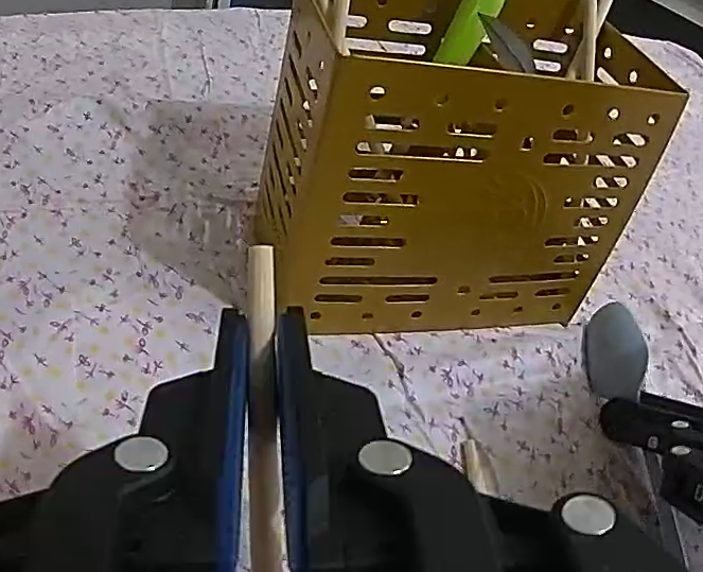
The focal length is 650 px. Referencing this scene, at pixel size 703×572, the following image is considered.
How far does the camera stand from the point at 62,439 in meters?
0.210

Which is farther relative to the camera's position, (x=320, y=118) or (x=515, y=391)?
(x=515, y=391)

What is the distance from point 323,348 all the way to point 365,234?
5.7cm

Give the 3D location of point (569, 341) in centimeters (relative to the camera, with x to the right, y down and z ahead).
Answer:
(10.6, 2.9, 30.7)

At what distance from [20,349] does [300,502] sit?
0.629 ft

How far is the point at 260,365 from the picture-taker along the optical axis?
0.373ft

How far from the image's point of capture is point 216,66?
399 millimetres

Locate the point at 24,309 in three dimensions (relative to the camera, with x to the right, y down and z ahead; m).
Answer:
(-0.131, 0.013, 0.243)

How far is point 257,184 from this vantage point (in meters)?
0.331

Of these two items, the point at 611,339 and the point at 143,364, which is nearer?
the point at 143,364

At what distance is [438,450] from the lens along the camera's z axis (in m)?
0.249

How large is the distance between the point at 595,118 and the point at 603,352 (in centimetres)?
11.1

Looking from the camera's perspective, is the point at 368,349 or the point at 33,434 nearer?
the point at 33,434

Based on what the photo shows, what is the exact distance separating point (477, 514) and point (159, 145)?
299 mm

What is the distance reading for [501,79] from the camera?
20.3 cm

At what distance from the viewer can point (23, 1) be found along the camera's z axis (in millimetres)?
905

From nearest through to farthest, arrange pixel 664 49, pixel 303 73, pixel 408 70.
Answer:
pixel 408 70
pixel 303 73
pixel 664 49

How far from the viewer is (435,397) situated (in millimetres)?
266

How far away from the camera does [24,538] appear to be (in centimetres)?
6.7

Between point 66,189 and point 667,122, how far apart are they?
10.70 inches

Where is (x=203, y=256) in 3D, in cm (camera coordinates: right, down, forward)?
(-6.6, -1.3, 28.9)

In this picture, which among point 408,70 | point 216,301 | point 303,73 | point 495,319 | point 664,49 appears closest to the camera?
point 408,70

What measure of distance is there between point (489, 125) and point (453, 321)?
103mm
